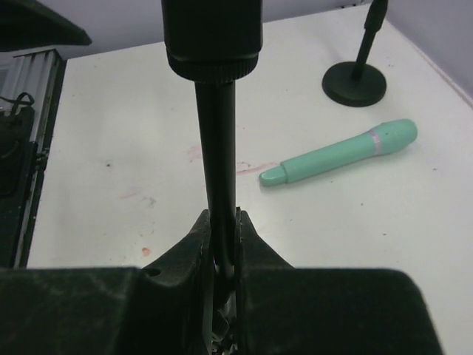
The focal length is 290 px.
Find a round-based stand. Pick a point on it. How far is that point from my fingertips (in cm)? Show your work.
Where the fingertips would meet: pixel (226, 217), depth ≈ 14.9 cm
Round-based stand: pixel (362, 92), depth ≈ 49.1 cm
Forward = object depth - fingertip depth = 49.1 - 14.9 = 34.2 cm
Right of the fingertips ≈ 21.7 cm
Down from the fingertips ≈ -16.7 cm
Total distance = √(forward² + right² + down²) = √(34.2² + 21.7² + (-16.7)²) = 43.8 cm
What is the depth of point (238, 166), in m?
0.443
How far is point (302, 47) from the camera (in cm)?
59.7
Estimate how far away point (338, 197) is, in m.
0.402
